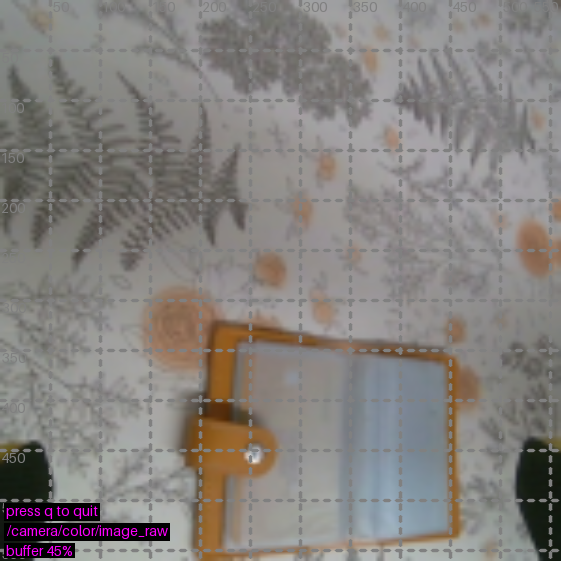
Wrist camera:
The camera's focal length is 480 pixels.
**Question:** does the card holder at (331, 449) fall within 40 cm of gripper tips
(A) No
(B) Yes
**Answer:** B

